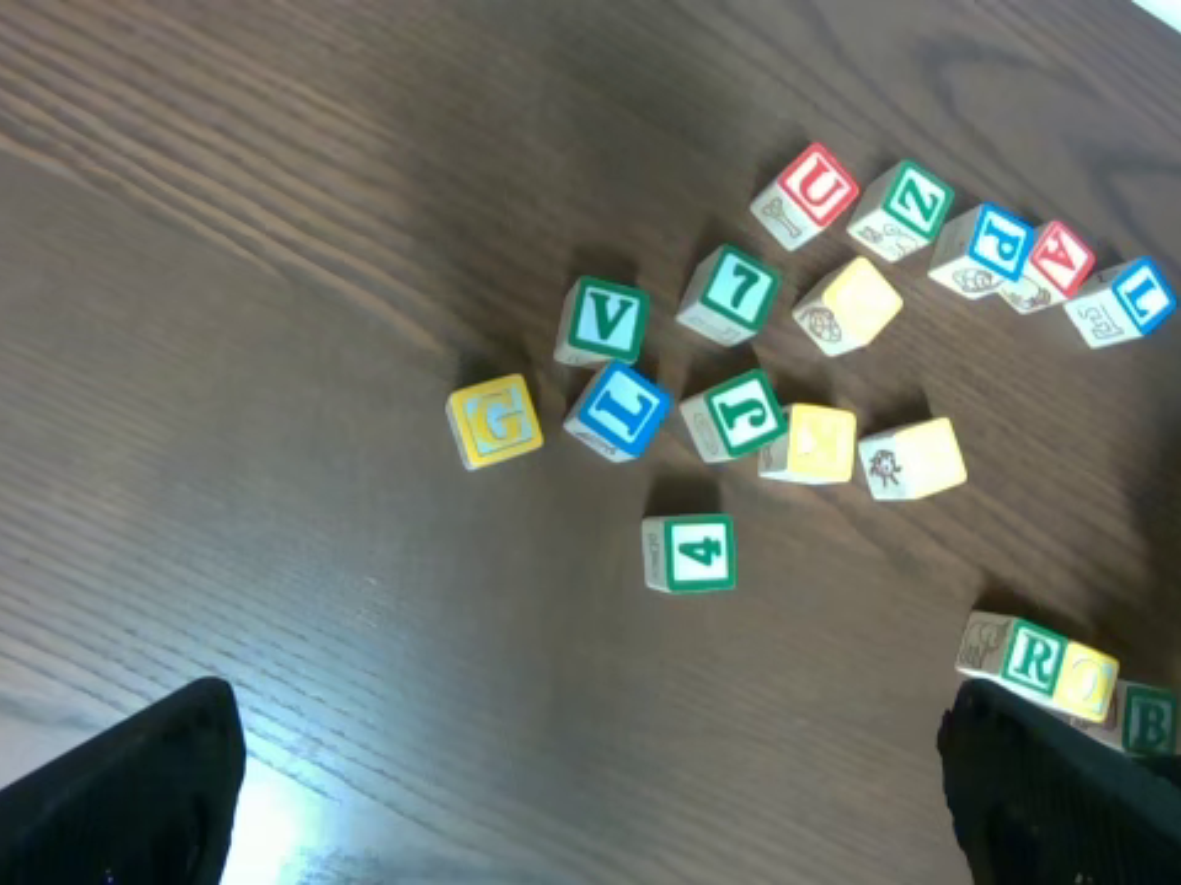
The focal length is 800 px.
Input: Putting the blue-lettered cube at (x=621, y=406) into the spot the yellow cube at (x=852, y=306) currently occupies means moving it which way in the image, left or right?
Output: right
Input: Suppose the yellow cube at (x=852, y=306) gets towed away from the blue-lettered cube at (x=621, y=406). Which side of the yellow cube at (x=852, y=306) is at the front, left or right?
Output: right
